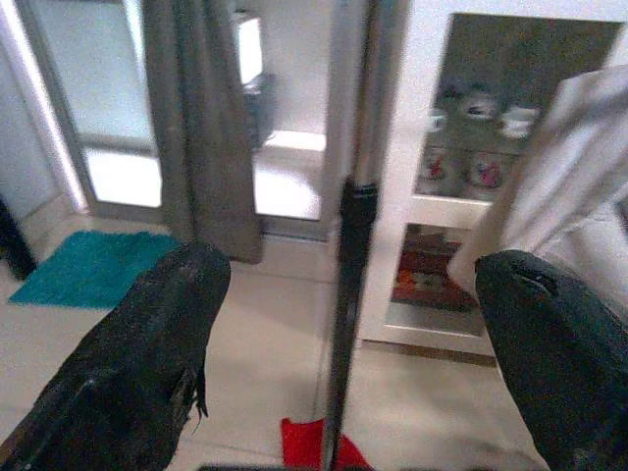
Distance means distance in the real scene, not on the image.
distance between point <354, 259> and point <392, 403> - 730 mm
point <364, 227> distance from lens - 262 mm
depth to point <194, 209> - 1082 mm
